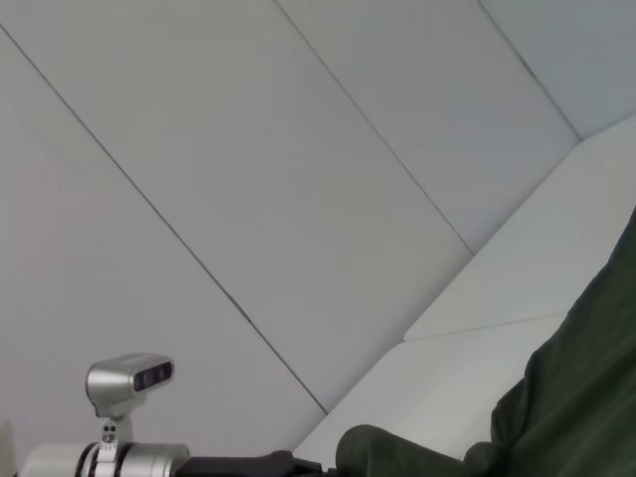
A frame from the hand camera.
the point at (420,176) to the point at (89,27) depth separation = 17.9cm.
depth reading for the point at (25,224) = 82.9cm.
depth order the point at (346,125) vs the point at (580,444) - farther = The point at (346,125).
the point at (328,85) distance from viewpoint = 104.1cm.
the point at (14,147) camera depth = 83.9cm.
